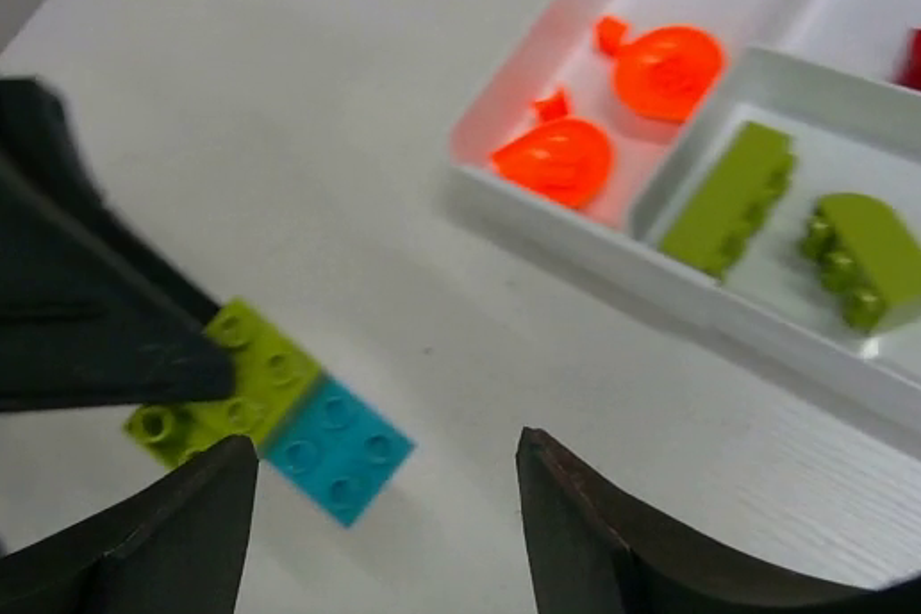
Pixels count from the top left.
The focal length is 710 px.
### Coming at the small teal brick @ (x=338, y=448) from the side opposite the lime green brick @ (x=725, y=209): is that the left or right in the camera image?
Left

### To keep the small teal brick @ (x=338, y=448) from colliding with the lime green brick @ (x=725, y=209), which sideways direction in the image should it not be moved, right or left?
Right

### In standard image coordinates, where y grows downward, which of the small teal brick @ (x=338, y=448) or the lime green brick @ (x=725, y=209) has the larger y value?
The small teal brick

